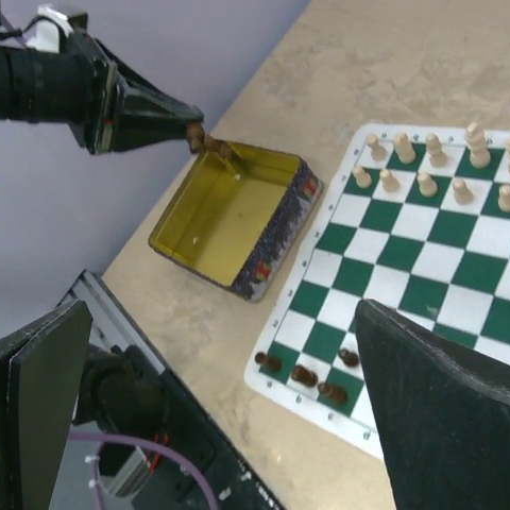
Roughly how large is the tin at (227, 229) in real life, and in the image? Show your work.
Actual size ≈ 18.2 cm
Opposite edges: (200, 276), (275, 151)
Size in the image = √((275 − 200)² + (276 − 151)²) = 146 px
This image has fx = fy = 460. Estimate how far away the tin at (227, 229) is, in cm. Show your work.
Depth = focal length × actual size ÷ size in the image = 460 × 18.2 ÷ 146 = 57.3 cm
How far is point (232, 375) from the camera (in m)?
0.515
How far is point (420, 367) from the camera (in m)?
0.099
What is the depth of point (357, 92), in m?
0.581
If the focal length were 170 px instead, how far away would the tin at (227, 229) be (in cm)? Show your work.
Depth = focal length × actual size ÷ size in the image = 170 × 18.2 ÷ 146 = 21.2 cm
